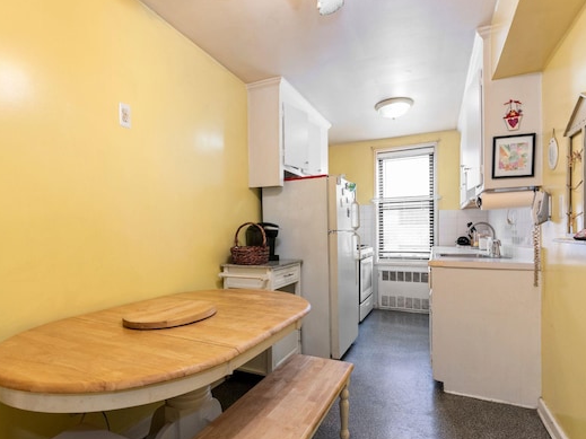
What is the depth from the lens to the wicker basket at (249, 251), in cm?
240.0
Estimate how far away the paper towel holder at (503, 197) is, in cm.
205.3
